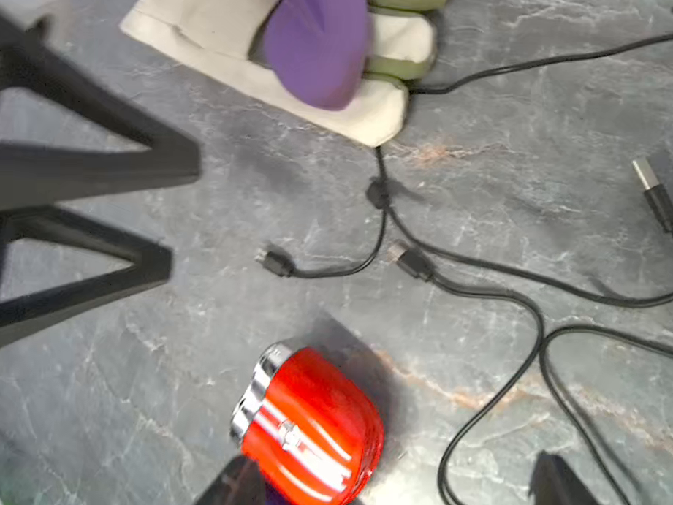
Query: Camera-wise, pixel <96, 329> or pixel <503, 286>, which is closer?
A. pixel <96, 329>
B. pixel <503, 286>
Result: B.
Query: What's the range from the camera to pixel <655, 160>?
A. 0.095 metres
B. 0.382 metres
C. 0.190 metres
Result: C.
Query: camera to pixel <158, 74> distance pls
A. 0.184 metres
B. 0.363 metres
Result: B.
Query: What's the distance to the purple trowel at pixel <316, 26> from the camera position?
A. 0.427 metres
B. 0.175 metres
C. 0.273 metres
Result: C.
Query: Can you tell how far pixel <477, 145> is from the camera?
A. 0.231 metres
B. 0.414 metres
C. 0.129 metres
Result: A.
